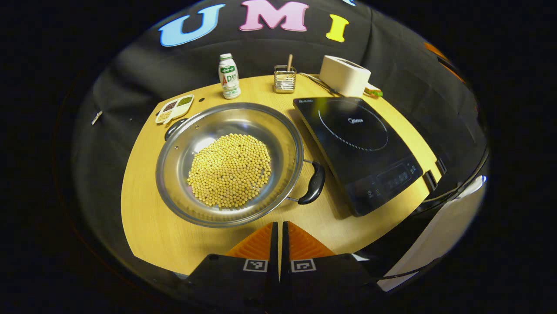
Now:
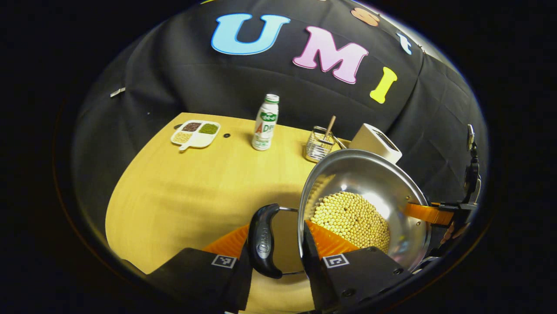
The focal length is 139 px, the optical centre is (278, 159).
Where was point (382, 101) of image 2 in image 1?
[342, 40]
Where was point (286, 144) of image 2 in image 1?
[256, 87]
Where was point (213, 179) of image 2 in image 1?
hidden
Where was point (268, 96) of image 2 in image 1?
[222, 56]
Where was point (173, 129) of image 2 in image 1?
[155, 116]
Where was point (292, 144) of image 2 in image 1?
[261, 86]
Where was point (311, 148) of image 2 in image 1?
[279, 83]
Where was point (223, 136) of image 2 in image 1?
[198, 101]
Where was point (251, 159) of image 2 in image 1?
hidden
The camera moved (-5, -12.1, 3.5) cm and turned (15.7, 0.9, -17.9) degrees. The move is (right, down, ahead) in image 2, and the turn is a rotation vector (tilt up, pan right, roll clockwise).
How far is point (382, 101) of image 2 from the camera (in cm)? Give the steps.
Same point in image 1: (342, 40)
Lens distortion: too large to triangulate
Depth by eye ≈ 63.6 cm
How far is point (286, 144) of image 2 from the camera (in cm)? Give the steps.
Same point in image 1: (256, 87)
Lens distortion: too large to triangulate
Depth by eye ≈ 53.8 cm
